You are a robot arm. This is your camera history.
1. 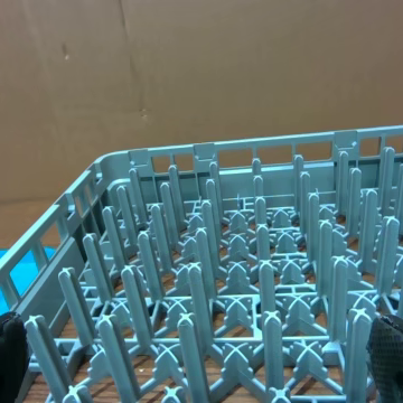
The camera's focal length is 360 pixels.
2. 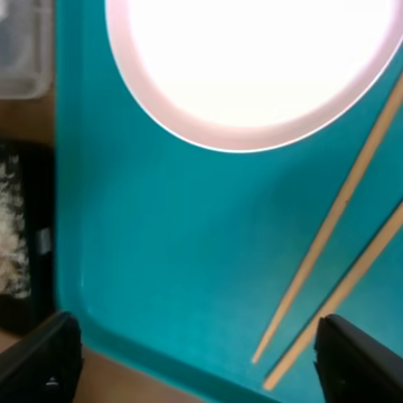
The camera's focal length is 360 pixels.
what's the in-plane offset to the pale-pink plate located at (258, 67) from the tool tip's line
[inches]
right by 1.4 inches, up by 2.1 inches
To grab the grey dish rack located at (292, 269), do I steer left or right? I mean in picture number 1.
right
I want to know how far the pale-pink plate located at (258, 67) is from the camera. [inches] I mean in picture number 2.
8.9 inches
